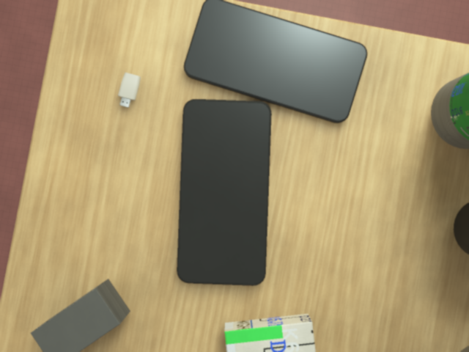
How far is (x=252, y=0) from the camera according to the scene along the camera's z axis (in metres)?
1.327

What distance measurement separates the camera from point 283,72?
17.83 inches

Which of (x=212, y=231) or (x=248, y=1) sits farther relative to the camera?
(x=248, y=1)

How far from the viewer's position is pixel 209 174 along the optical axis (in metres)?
0.452

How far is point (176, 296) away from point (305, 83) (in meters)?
0.205

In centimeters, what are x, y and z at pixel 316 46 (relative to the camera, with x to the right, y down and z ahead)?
(6.7, -10.6, 45.3)

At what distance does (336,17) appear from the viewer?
1327 mm

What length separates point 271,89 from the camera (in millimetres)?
453

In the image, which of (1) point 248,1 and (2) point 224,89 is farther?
(1) point 248,1

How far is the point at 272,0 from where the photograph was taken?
1.327 meters

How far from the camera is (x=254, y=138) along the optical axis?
0.452 meters

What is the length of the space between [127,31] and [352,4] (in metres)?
0.987

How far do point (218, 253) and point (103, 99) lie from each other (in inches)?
6.29

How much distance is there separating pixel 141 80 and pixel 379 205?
225mm

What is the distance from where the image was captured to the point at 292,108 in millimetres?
453

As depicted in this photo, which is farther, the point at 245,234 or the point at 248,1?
the point at 248,1

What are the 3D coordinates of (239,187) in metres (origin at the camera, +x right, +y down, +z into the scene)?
(0.004, 0.009, 0.452)
